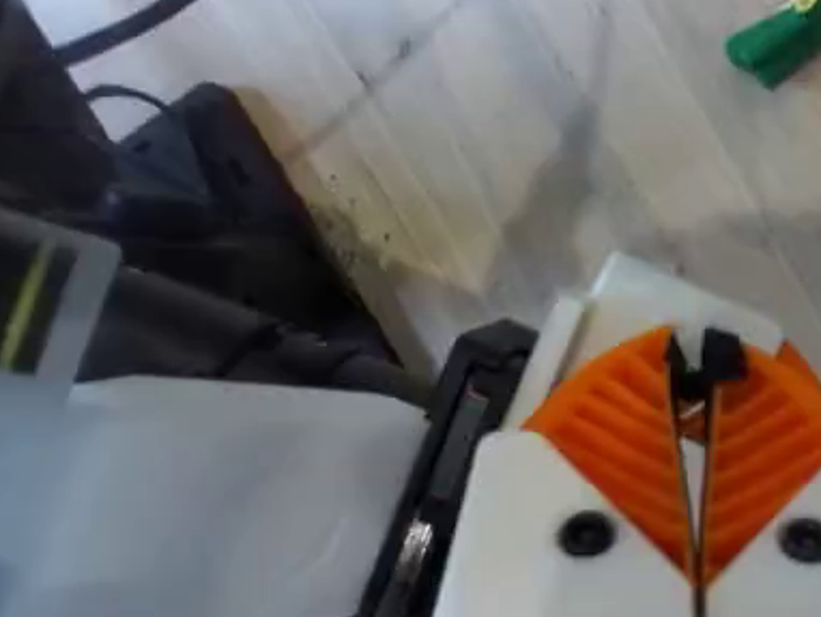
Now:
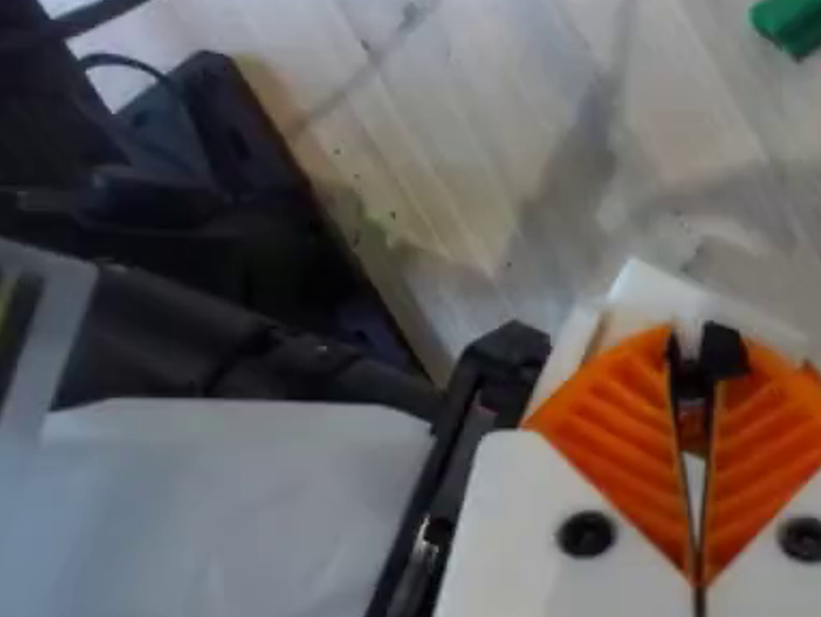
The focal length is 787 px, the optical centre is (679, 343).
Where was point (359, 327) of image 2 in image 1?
[353, 346]
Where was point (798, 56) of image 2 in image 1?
[770, 85]
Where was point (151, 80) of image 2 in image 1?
[154, 111]
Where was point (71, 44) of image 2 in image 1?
[75, 72]
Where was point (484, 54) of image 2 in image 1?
[475, 85]
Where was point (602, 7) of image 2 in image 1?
[586, 41]
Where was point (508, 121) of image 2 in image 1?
[497, 148]
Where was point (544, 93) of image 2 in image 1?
[532, 121]
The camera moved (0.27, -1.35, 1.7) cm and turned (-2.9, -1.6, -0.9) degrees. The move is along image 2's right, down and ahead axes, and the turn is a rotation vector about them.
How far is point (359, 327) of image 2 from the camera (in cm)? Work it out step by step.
Match in image 1: (353, 346)
Lens distortion: small
Corrected for the turn = (353, 346) rotated by (2.9, 1.6, 0.9) degrees = (378, 301)
Disparity in y = 301 - 327 = -26 px
Pixels from centre = 301 - 343 = -42 px
Depth = (focal length * move down - pixels from centre * move ahead) / disparity = (787 * (-1.35) - (-42) * 1.7) / (-26) = (-1062.45 - (-71.4)) / (-26) = -991.05 / (-26) = 38.1 cm
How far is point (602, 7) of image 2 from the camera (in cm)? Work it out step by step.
Match in image 1: (586, 41)
Lens distortion: small
Corrected for the turn = (586, 41) rotated by (2.9, 1.6, 0.9) degrees = (612, -6)
Disparity in y = -6 - 7 = -13 px
Pixels from centre = -6 - 343 = -349 px
Depth = (focal length * move down - pixels from centre * move ahead) / disparity = (787 * (-1.35) - (-349) * 1.7) / (-13) = (-1062.45 - (-593.3)) / (-13) = -469.15 / (-13) = 36.1 cm
